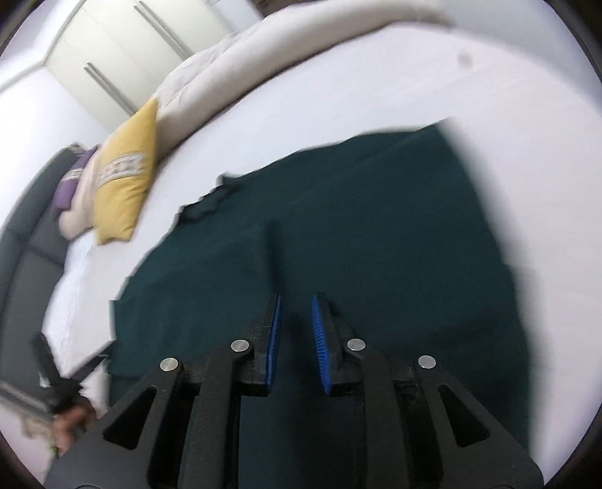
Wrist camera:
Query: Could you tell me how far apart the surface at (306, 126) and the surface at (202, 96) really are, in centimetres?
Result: 48.0 cm
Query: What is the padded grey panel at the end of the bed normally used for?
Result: Leaning back against in bed
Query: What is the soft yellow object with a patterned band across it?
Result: A cushion
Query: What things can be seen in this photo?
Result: A dark green garment on a bed with a white cover, some cushions, a grey headboard, white cabinets and black grippers.
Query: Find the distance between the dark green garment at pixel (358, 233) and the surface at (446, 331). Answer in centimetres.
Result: 8.9 cm
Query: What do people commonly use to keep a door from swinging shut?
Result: A doorstop
